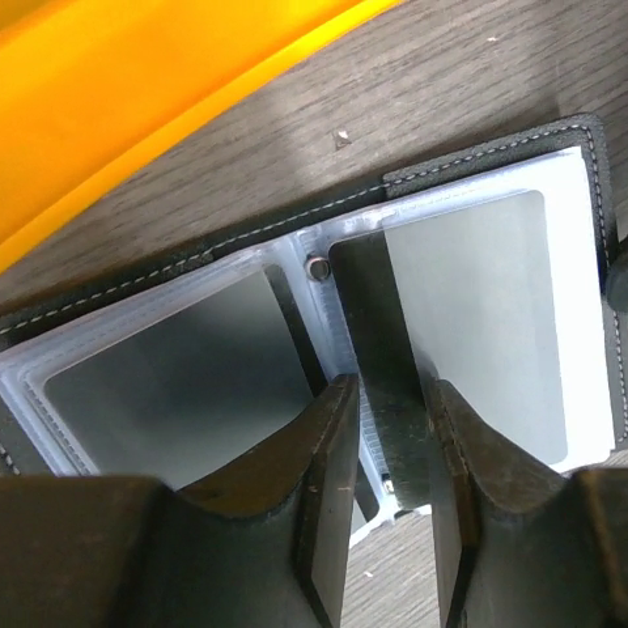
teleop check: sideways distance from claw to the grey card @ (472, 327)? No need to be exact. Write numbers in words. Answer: two centimetres to the right
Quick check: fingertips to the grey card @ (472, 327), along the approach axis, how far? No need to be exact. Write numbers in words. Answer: one centimetre
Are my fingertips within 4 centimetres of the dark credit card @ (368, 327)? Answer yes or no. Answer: yes
